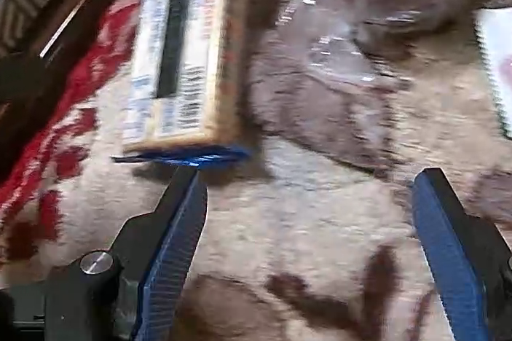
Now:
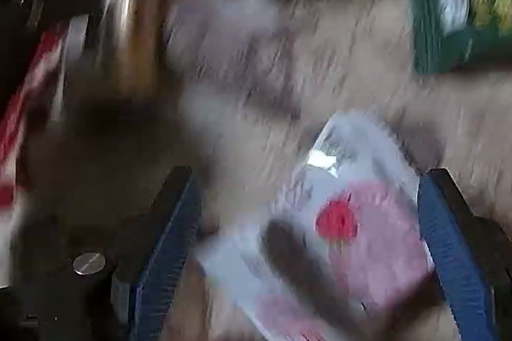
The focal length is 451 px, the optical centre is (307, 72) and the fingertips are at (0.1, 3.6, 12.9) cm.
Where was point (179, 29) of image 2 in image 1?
[263, 82]
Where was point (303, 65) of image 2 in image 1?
[394, 126]
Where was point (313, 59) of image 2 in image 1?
[408, 119]
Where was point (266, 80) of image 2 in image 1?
[357, 139]
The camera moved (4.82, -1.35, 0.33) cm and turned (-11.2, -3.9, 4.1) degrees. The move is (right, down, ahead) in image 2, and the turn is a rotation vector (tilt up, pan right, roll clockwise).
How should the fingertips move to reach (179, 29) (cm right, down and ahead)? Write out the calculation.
Match in image 1: (263, 82)
Lens distortion: small
Without the rotation = (263, 82) rotated by (11.2, 3.9, -4.1) degrees = (291, -5)
Shift in x = 291 - 179 = 112 px
Pixels from centre = 291 - 307 = -16 px
Depth = (focal length · move right - pixels from centre · move ahead) / shift = (451 · 4.82 - (-16) · 0.33) / 112 = (2173.82 - (-5.28)) / 112 = 2179.1 / 112 = 19.5 cm
Right of the camera ≈ -5.7 cm
Down from the camera ≈ -1.9 cm
From the fingertips = (right, down, depth) - fingertips = (-5.7, -1.9, 19.5) - (0.1, 3.6, 12.9) = (-5.8, -5.5, 6.6) cm
Would closing now pinch that exact spot? no
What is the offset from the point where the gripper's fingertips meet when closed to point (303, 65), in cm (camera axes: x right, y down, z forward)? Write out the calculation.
Match in image 1: (394, 126)
Lens distortion: small
Without the rotation = (394, 126) rotated by (11.2, 3.9, -4.1) degrees = (427, 30)
Shift in x = 427 - 303 = 124 px
Pixels from centre = 427 - 307 = 120 px
Depth = (focal length · move right - pixels from centre · move ahead) / shift = (451 · 4.82 - 120 · 0.33) / 124 = (2173.82 - 39.6) / 124 = 2134.22 / 124 = 17.2 cm
Right of the camera = (x - centre x) · depth / focal length = (303 - 307) · 17.2 / 451 = -0.2 cm
Down from the camera = (y - centre y) · depth / focal length = (65 - 72) · 17.2 / 451 = -0.3 cm
From the fingertips = (right, down, depth) - fingertips = (-0.2, -0.3, 17.2) - (0.1, 3.6, 12.9) = (-0.3, -3.9, 4.3) cm
Would closing now pinch that exact spot? no
